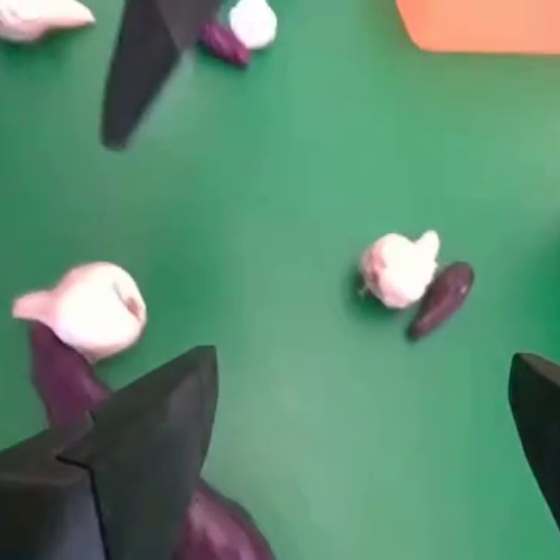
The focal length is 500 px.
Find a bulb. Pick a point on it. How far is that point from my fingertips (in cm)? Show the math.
Where the fingertips would meet: at (372, 367), depth ≈ 10.9 cm
Bulb: at (89, 305), depth ≈ 22.8 cm
Forward = object depth - fingertip depth = 22.8 - 10.9 = 11.9 cm
Right of the fingertips ≈ -11.8 cm
Down from the fingertips ≈ -0.8 cm
Distance = √(forward² + right² + down²) = √(11.9² + (-11.8)² + (-0.8)²) = 16.8 cm
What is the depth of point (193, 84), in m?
0.352
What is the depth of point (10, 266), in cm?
26.9
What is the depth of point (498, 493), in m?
0.274
